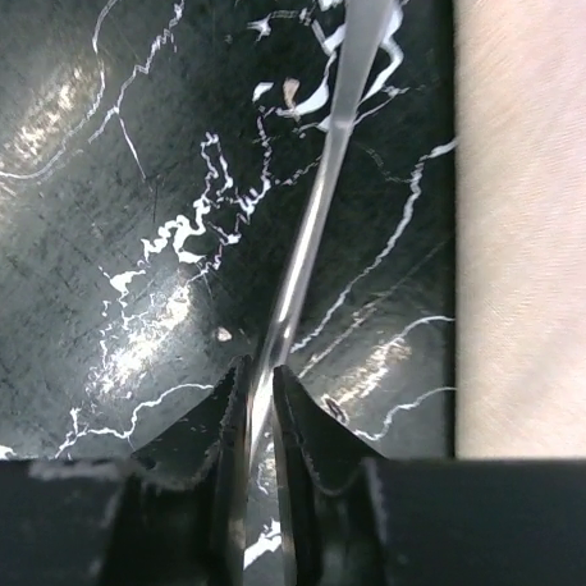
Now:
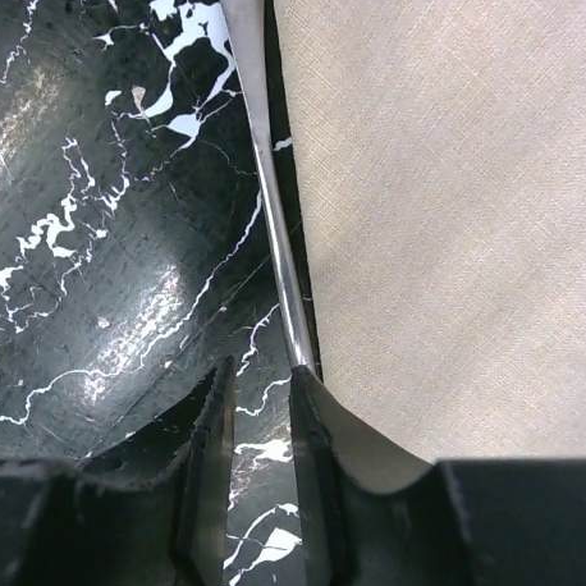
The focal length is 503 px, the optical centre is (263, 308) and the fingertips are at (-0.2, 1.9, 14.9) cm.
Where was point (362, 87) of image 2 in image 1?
[551, 90]
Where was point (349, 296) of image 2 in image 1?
[505, 320]
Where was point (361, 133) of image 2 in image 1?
[543, 142]
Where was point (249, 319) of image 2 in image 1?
[382, 338]
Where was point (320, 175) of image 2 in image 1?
[492, 187]
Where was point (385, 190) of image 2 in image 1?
[559, 205]
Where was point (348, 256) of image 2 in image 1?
[511, 277]
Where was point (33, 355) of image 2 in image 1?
[146, 366]
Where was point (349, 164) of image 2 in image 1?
[527, 175]
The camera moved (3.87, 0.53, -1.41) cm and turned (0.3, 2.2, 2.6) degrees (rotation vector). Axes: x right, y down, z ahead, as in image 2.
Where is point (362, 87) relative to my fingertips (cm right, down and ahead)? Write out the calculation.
Match in image 1: (551, 90)
Lens distortion: small
Without the rotation = (551, 90) rotated by (-0.3, -2.2, -2.6) degrees = (515, 85)
Disparity in x = 515 − 362 = 153 px
Pixels from centre = 515 − 263 = 252 px
Depth = (focal length × move right − pixels from centre × move ahead) / disparity = (503 × 3.87 − 252 × (-1.41)) / 153 = (1946.61 − (-355.32)) / 153 = 2301.93 / 153 = 15.0 cm
Right of the camera = (x − centre x) × depth / focal length = (362 − 263) × 15.0 / 503 = 3.0 cm
Down from the camera = (y − centre y) × depth / focal length = (87 − 308) × 15.0 / 503 = -6.6 cm
From the fingertips = (right, down, depth) − fingertips = (3.0, -6.6, 15.0) − (-0.2, 1.9, 14.9) = (3.2, -8.5, 0.1) cm
Would closing now pinch that exact spot? no
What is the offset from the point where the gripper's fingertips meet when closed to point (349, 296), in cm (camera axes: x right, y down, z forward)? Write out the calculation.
Match in image 1: (505, 320)
Lens distortion: small
Without the rotation = (505, 320) rotated by (-0.3, -2.2, -2.6) degrees = (482, 312)
Disparity in x = 482 − 349 = 133 px
Pixels from centre = 482 − 263 = 219 px
Depth = (focal length × move right − pixels from centre × move ahead) / disparity = (503 × 3.87 − 219 × (-1.41)) / 133 = (1946.61 − (-308.79)) / 133 = 2255.4 / 133 = 17.0 cm
Right of the camera = (x − centre x) × depth / focal length = (349 − 263) × 17.0 / 503 = 2.9 cm
Down from the camera = (y − centre y) × depth / focal length = (296 − 308) × 17.0 / 503 = -0.4 cm
From the fingertips = (right, down, depth) − fingertips = (2.9, -0.4, 17.0) − (-0.2, 1.9, 14.9) = (3.1, -2.3, 2.1) cm
Would closing now pinch that exact spot? no
